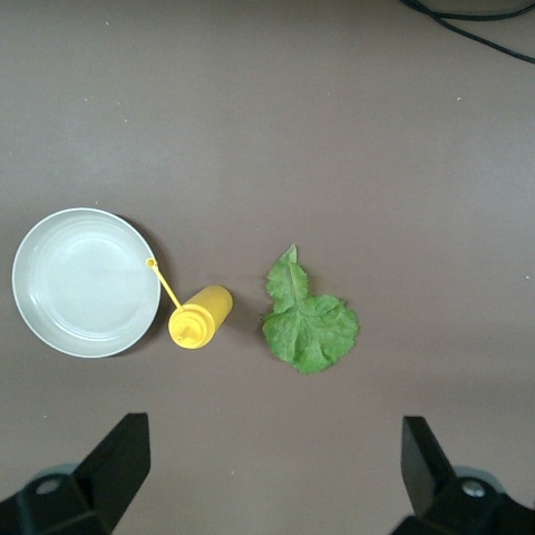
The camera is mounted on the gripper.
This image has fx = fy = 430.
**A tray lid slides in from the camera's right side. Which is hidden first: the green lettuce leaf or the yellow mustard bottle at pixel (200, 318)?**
the green lettuce leaf

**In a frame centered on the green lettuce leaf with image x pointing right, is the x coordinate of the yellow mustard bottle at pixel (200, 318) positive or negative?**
negative

